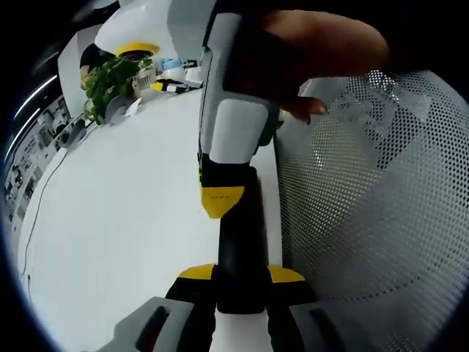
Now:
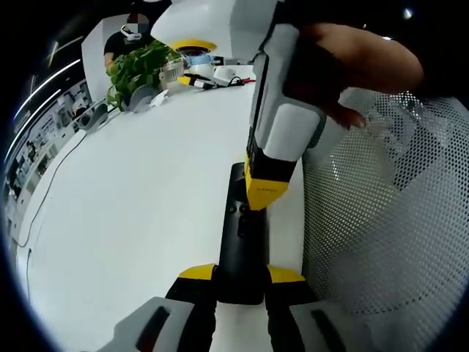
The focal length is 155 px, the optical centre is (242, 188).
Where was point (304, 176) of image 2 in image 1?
[278, 170]
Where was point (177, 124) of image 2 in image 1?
[152, 132]
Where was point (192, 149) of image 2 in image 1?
[167, 156]
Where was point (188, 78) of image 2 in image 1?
[161, 84]
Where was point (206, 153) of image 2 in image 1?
[181, 158]
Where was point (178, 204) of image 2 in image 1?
[158, 212]
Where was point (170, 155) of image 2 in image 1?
[147, 164]
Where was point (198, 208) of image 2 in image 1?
[177, 214]
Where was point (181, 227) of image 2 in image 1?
[163, 235]
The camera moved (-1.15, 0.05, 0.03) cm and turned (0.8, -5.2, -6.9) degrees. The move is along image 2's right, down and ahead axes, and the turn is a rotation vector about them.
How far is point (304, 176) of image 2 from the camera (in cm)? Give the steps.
Same point in image 1: (278, 170)
Lens distortion: small
Corrected for the turn = (278, 170) rotated by (-0.8, 5.2, 6.9) degrees = (295, 177)
Parallax in x = 295 - 304 = -9 px, too small to triangulate
Depth by eye ≈ 19.7 cm
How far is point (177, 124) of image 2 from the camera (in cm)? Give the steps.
Same point in image 1: (152, 132)
Lens distortion: too large to triangulate
Depth by eye ≈ 29.2 cm
